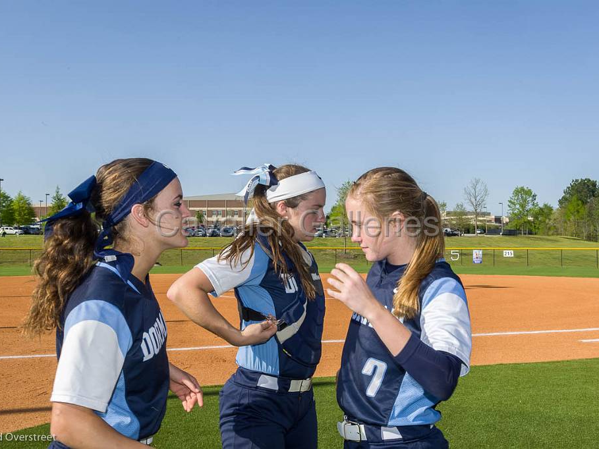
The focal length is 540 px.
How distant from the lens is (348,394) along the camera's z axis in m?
2.49

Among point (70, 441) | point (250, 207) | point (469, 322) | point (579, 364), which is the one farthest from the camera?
point (579, 364)

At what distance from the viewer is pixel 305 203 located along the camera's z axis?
11.3 feet

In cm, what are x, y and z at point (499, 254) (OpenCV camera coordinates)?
(1758, 263, 4777)

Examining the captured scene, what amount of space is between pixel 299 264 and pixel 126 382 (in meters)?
1.43

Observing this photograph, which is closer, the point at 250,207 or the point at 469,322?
the point at 469,322

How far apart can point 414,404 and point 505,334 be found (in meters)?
10.1

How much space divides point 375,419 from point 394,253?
2.47ft

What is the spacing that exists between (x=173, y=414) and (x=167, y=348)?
13.9ft

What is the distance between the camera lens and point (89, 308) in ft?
5.85

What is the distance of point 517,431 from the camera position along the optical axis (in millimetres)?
5577

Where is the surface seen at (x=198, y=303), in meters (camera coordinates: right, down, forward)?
(-0.55, 0.44, 2.99)

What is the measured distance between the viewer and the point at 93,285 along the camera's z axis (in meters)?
1.90

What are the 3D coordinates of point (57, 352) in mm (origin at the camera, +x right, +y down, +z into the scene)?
(-966, 512, 2169)

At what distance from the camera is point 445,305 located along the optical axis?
86.2 inches

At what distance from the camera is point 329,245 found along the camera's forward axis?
5510 centimetres

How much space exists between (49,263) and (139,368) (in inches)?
21.0

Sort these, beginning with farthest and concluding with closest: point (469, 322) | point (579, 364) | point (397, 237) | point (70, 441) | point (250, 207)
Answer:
point (579, 364), point (250, 207), point (397, 237), point (469, 322), point (70, 441)

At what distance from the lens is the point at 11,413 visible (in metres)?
6.38

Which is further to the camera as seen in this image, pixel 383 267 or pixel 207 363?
pixel 207 363

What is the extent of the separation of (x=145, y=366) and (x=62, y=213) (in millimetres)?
704

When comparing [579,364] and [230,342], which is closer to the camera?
[230,342]

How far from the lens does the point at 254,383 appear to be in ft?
9.67
